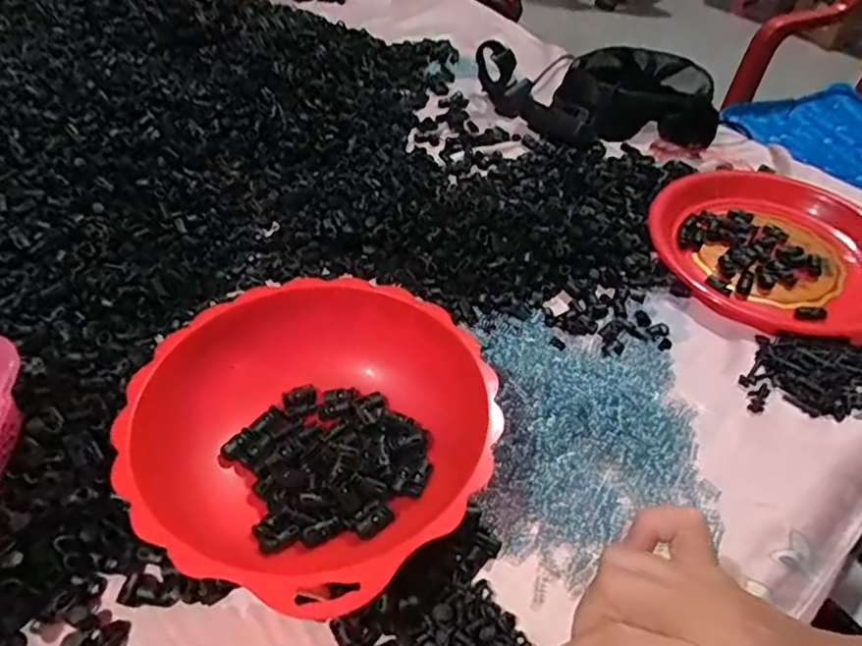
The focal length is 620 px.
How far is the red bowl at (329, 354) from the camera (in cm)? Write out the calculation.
Edge pixels: (111, 428), (503, 428)
Physical size ≈ 27.9 cm
Apparent size = 503 − 111 = 392 px
Distance = focal length × physical size / apparent size = 620 × 27.9 / 392 = 44.1 cm
